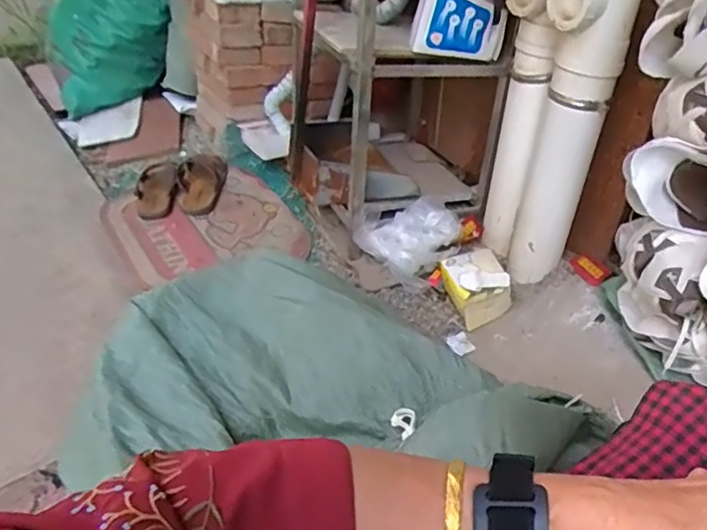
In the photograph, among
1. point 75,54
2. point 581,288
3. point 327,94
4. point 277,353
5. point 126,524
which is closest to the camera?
point 126,524

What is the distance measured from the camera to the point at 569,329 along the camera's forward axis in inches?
42.02

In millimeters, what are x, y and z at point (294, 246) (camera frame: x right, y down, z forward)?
(-128, -41, 1384)

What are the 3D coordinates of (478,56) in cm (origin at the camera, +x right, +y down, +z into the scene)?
(25.2, -41.7, 116.4)

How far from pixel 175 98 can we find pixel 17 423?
46.81 inches

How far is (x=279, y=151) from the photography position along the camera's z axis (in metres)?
1.616

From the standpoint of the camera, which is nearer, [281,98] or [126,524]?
[126,524]

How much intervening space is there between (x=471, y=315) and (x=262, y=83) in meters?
0.870

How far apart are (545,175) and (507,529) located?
3.038 ft

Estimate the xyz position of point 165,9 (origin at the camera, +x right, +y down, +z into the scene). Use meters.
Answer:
(-0.551, -0.765, 1.907)

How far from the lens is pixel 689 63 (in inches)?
28.10

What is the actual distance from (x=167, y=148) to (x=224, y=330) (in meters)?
0.990

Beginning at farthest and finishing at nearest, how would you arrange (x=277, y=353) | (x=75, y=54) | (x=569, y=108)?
1. (x=75, y=54)
2. (x=569, y=108)
3. (x=277, y=353)

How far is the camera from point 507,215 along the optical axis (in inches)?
48.43

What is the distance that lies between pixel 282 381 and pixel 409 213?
1.766 feet

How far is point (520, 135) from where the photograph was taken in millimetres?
1153

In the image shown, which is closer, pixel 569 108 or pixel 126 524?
pixel 126 524

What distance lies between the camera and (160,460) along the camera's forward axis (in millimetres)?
302

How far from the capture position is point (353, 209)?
1274mm

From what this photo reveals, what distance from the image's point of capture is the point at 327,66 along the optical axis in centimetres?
157.7

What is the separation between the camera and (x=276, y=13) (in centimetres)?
156.0

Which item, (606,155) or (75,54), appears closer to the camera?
(606,155)

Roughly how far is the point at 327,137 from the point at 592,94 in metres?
0.662
